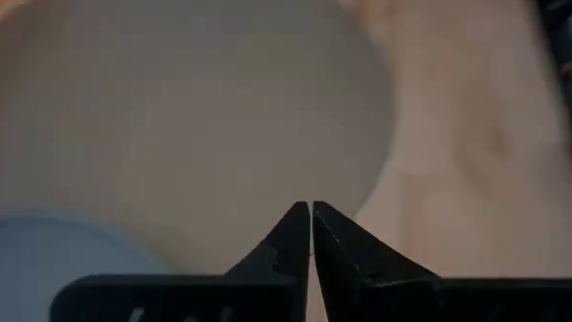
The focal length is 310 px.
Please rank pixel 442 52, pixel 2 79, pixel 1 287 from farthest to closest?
pixel 442 52 > pixel 2 79 > pixel 1 287

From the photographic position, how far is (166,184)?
21.6cm

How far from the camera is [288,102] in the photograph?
260 millimetres

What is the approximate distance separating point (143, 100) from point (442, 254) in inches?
10.09

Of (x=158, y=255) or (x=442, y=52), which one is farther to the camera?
(x=442, y=52)

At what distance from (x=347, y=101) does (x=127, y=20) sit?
0.223 meters

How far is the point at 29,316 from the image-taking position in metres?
0.177

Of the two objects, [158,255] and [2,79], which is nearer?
[158,255]

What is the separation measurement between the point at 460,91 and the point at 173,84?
0.259 metres

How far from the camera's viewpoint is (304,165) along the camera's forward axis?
235mm

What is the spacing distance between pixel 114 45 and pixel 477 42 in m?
0.358

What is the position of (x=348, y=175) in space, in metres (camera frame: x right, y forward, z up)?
(0.047, 0.234, -0.011)

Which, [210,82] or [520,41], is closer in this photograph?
[210,82]

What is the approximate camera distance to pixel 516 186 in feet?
0.805

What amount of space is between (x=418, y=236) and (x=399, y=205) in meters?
0.025

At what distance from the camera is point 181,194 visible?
8.42 inches

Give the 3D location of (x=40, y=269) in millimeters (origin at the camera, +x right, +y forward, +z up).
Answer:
(-151, 188, -67)

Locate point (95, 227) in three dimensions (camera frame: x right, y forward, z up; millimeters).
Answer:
(-125, 201, -44)

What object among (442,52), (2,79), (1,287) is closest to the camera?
(1,287)

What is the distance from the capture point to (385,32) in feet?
1.037

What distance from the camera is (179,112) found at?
249mm

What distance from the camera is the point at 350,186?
230 mm

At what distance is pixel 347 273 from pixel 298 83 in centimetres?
22.5
